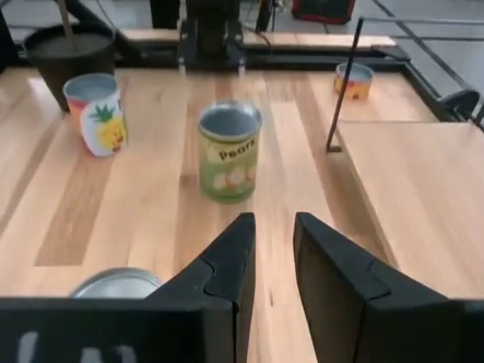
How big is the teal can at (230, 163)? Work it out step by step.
Real span ≈ 11.2 cm
Edge pixels: (230, 101), (230, 201)
Span in pixels = 201 - 101 = 100 px
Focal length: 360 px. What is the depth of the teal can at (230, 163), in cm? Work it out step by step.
Distance = focal length · real span / span in pixels = 360 · 11.2 / 100 = 40.3 cm
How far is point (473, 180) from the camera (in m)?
0.40
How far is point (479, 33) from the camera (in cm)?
336.7
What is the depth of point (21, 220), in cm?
37.5
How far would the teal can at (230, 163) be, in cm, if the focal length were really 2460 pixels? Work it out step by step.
Distance = focal length · real span / span in pixels = 2460 · 11.2 / 100 = 275.5 cm
